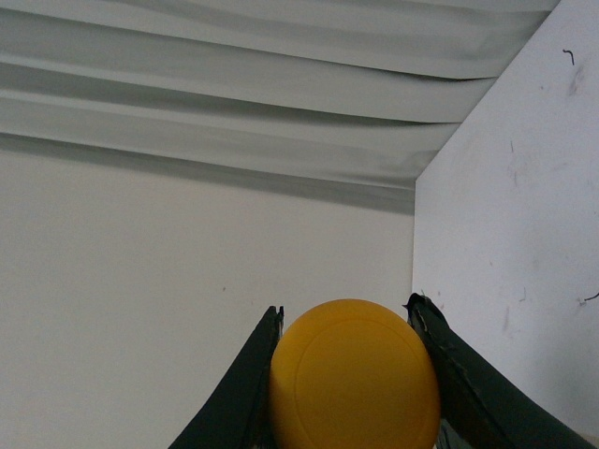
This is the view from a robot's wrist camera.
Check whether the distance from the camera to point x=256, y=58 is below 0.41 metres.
no

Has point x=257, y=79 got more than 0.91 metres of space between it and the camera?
no

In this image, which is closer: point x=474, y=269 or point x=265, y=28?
point x=265, y=28

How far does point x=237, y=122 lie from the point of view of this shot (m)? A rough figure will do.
about 0.70 metres

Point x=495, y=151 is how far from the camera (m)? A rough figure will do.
about 0.56 metres

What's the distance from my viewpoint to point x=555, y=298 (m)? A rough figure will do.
about 0.40 metres

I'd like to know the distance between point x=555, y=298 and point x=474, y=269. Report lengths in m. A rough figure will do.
about 0.18 metres

